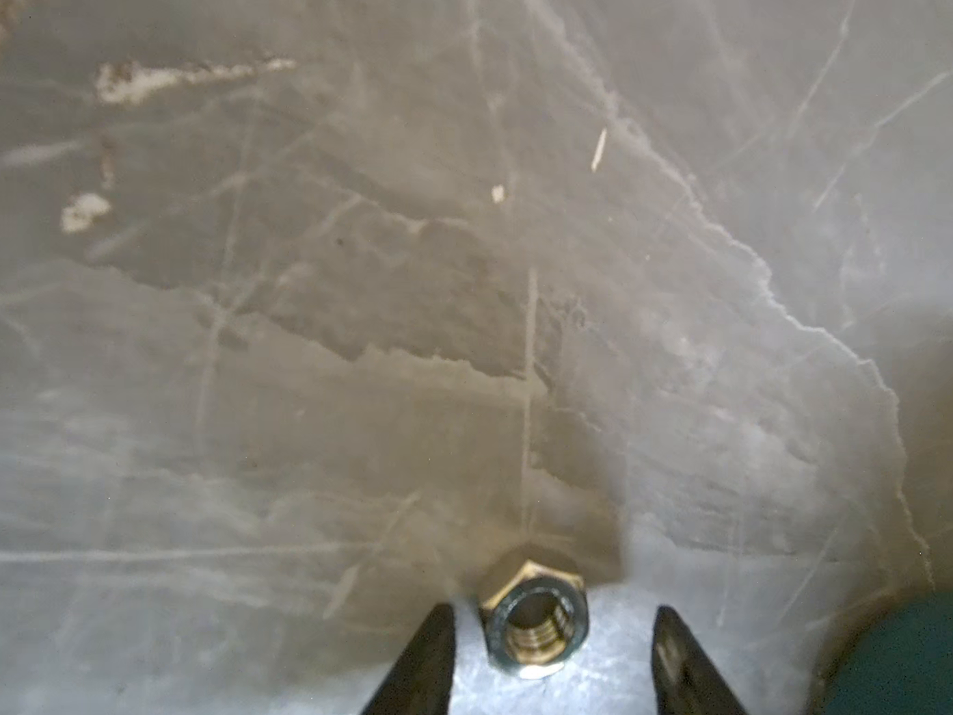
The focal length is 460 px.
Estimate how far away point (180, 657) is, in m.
0.086
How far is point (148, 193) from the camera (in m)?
0.077
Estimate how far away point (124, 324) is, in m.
0.078
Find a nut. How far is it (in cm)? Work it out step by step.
Pixel: (530, 591)
Endpoints: (481, 618), (587, 606)
Apparent size = √((587 − 481)² + (618 − 606)²) = 107 px
Actual size ≈ 2.3 cm
Depth = focal length × actual size / apparent size = 460 × 2.3 / 107 = 9.9 cm
